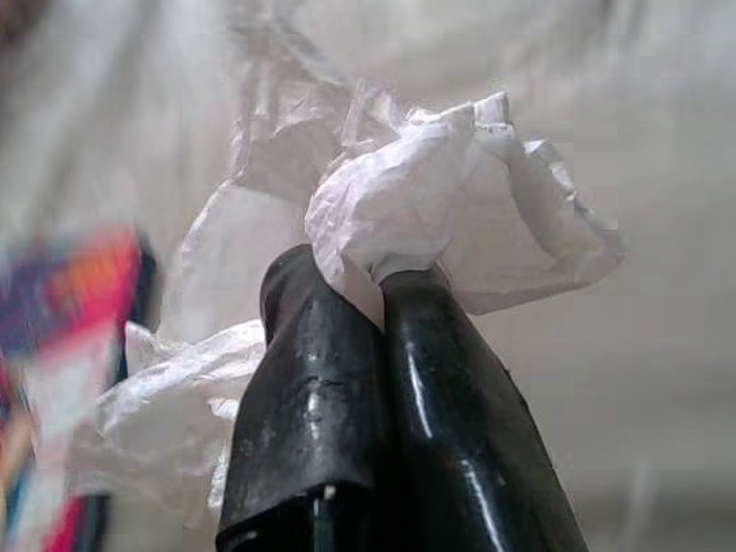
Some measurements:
### How far is pixel column 482, row 16 from me, looking through this camera (centimetres)?
Approximately 33 centimeters.

### How far is pixel column 505, row 15 from where the picture was taken (centimetres)?
Approximately 33 centimeters.

### Kindly provide the distance between pixel column 44, row 144 and pixel column 407, row 234. Use centimetres.
Approximately 32 centimeters.

